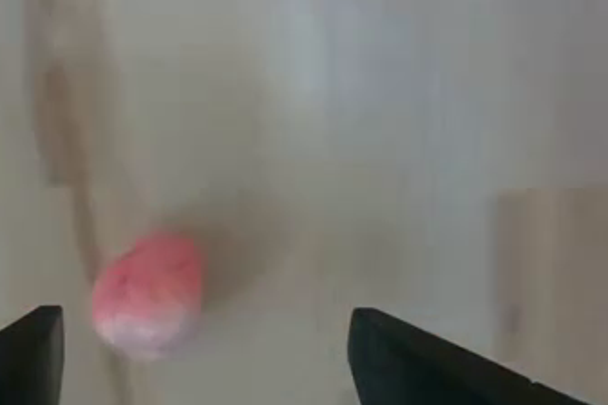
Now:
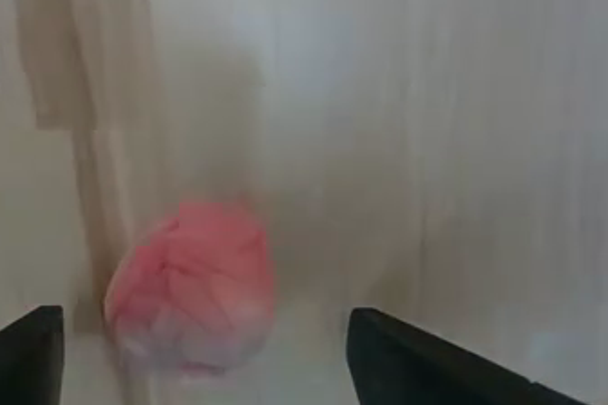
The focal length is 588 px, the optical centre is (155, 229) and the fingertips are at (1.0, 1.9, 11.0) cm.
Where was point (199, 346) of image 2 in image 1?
[146, 334]
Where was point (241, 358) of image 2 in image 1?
[176, 343]
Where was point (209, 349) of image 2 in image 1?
[153, 337]
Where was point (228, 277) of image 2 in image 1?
[165, 287]
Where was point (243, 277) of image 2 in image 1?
[174, 287]
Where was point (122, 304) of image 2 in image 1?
[97, 306]
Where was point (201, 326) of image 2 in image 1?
[148, 320]
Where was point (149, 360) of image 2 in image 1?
[116, 344]
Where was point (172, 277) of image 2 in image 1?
[129, 287]
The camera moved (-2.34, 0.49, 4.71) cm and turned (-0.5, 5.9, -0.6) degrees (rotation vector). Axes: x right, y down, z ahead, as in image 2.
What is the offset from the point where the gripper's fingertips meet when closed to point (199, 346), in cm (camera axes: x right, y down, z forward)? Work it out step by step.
In image 1: (146, 334)
Lens distortion: small
With the camera's turn undone = (146, 334) rotated by (0.5, -5.9, 0.6) degrees = (84, 329)
Parallax in x = 84 - 199 = -115 px
Pixels from centre = 84 - 155 = -71 px
Depth = (focal length × move right - pixels from centre × move ahead) / parallax = (588 × (-2.34) - (-71) × 4.71) / (-115) = (-1375.92 - (-334.41)) / (-115) = -1041.51 / (-115) = 9.1 cm
Right of the camera = (x - centre x) × depth / focal length = (199 - 155) × 9.1 / 588 = 0.7 cm
Down from the camera = (y - centre y) × depth / focal length = (346 - 229) × 9.1 / 588 = 1.8 cm
From the fingertips = (right, down, depth) - fingertips = (0.7, 1.8, 9.1) - (1.0, 1.9, 11.0) = (-0.3, -0.1, -1.9) cm
If I closed now, would that point be between the fingertips? yes
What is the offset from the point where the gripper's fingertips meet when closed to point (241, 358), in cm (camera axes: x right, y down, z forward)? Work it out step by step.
In image 1: (176, 343)
Lens distortion: small
With the camera's turn undone = (176, 343) rotated by (0.5, -5.9, 0.6) degrees = (114, 338)
Parallax in x = 114 - 241 = -127 px
Pixels from centre = 114 - 155 = -41 px
Depth = (focal length × move right - pixels from centre × move ahead) / parallax = (588 × (-2.34) - (-41) × 4.71) / (-127) = (-1375.92 - (-193.11)) / (-127) = -1182.81 / (-127) = 9.3 cm
Right of the camera = (x - centre x) × depth / focal length = (241 - 155) × 9.3 / 588 = 1.4 cm
Down from the camera = (y - centre y) × depth / focal length = (358 - 229) × 9.3 / 588 = 2.0 cm
From the fingertips = (right, down, depth) - fingertips = (1.4, 2.0, 9.3) - (1.0, 1.9, 11.0) = (0.4, 0.1, -1.7) cm
If I closed now, would that point be between the fingertips? yes
